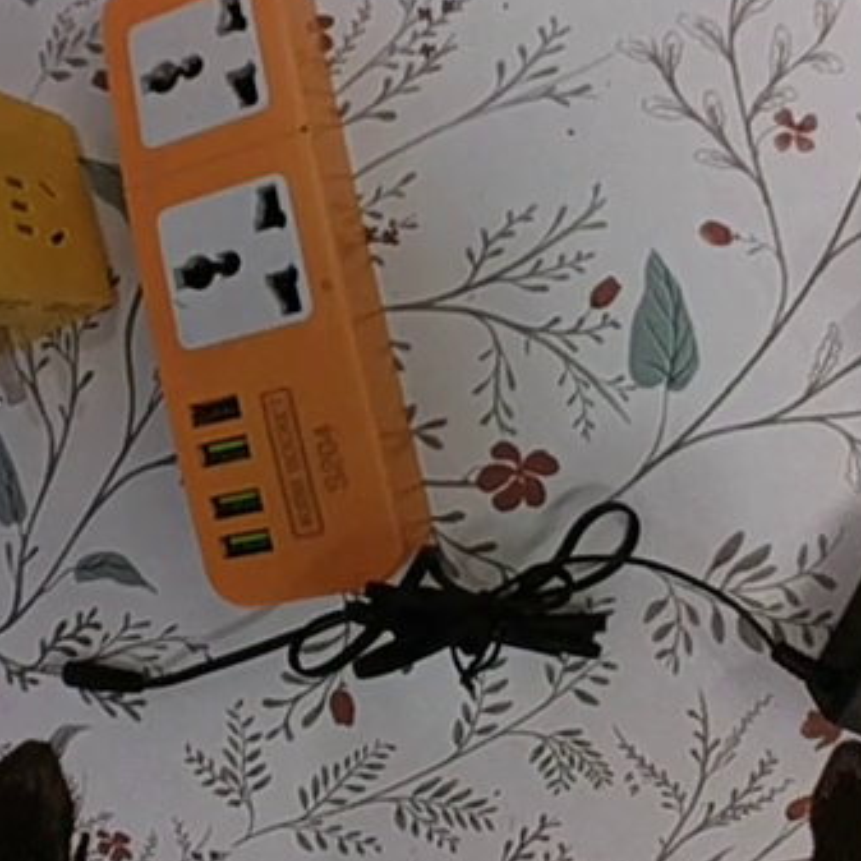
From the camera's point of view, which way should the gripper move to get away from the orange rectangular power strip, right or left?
right

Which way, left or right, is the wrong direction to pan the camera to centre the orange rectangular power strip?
right

